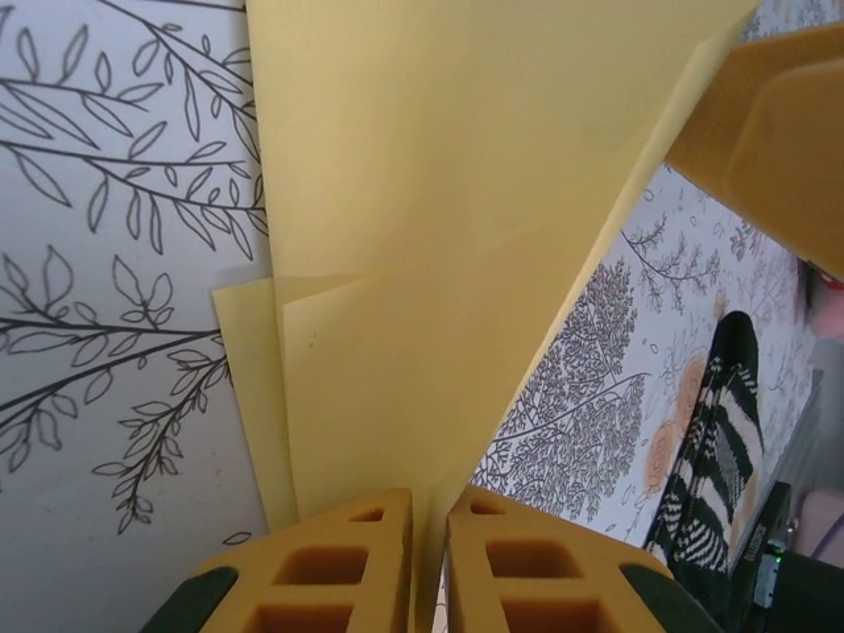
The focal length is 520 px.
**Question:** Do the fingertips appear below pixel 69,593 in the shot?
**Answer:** no

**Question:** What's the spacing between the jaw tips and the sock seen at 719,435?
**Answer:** approximately 8.4 in

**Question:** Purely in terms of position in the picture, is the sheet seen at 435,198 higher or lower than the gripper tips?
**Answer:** higher

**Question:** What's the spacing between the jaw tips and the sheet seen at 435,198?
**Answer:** approximately 2.2 in

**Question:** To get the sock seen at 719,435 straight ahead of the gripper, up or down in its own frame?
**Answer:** down

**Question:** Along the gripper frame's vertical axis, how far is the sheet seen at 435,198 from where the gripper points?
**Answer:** up: 2.1 in

